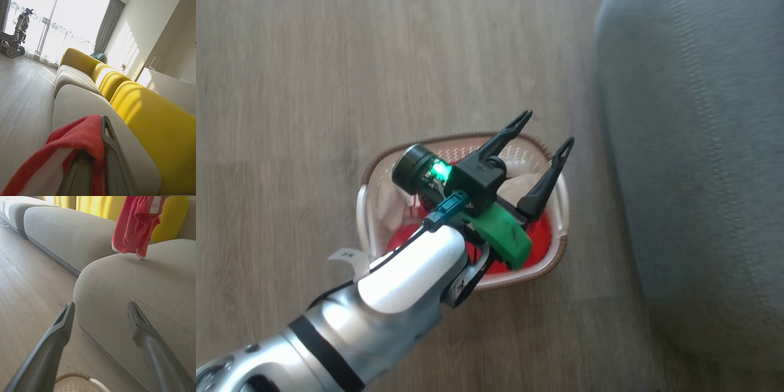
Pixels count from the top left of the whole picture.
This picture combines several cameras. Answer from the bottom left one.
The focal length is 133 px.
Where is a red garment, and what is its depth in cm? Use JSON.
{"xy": [134, 226], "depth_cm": 37.5}
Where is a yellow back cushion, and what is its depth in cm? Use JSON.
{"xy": [173, 217], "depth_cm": 100.6}
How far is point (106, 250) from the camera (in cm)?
71.3
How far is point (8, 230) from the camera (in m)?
1.700
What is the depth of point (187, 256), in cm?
58.0
